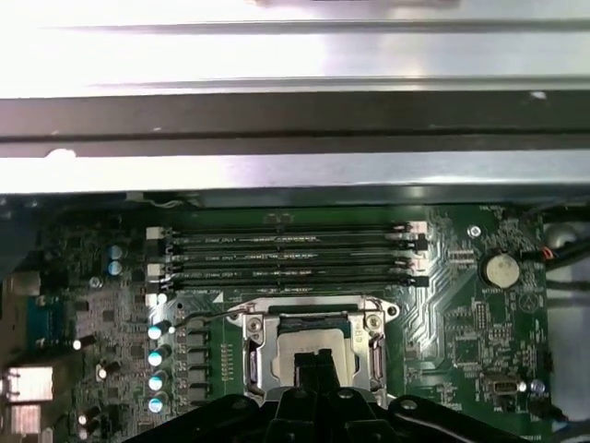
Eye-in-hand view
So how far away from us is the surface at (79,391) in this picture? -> approx. 8.4 inches
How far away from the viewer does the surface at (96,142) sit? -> approx. 2.8 inches
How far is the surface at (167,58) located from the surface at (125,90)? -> approx. 1.4 inches
